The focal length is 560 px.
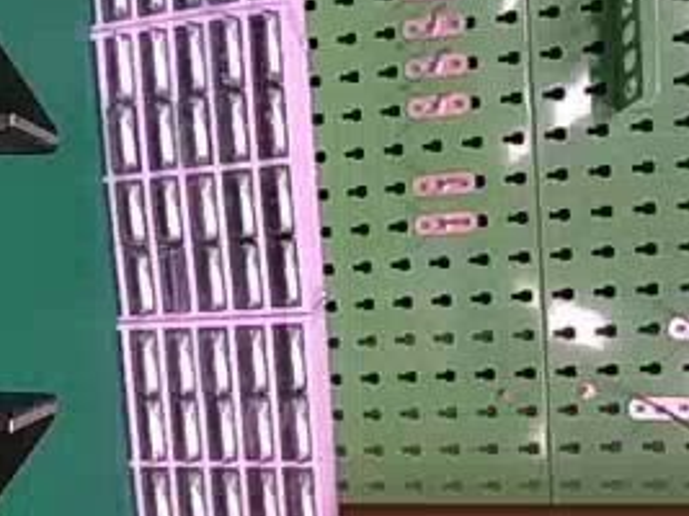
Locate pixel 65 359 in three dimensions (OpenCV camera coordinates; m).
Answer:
(-0.275, 0.101, 0.523)

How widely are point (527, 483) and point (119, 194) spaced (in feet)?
2.052

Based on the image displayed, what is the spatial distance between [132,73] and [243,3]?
0.142 metres

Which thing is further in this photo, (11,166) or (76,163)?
(76,163)

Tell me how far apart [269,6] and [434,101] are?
248 mm

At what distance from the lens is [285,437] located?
1.973ft

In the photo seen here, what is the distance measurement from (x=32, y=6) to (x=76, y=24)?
0.071 metres

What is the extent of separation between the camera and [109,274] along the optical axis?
1.988 ft

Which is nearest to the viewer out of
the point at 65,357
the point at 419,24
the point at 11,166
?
the point at 11,166

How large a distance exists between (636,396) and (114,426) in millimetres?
632

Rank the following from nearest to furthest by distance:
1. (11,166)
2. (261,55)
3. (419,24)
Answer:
(11,166), (261,55), (419,24)

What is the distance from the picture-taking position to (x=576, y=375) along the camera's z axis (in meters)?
0.728

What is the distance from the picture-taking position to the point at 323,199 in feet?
2.460

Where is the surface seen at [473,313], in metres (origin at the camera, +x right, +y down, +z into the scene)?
(0.164, 0.072, 0.735)

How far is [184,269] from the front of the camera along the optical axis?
0.608 meters

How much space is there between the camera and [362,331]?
748 millimetres

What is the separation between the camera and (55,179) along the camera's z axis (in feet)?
1.730

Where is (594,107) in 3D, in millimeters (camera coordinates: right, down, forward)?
(304, -184, 713)

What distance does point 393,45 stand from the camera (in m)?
0.729

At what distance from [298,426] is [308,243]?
0.680 feet

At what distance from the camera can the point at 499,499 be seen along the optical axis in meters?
0.743

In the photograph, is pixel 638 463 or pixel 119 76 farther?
pixel 638 463
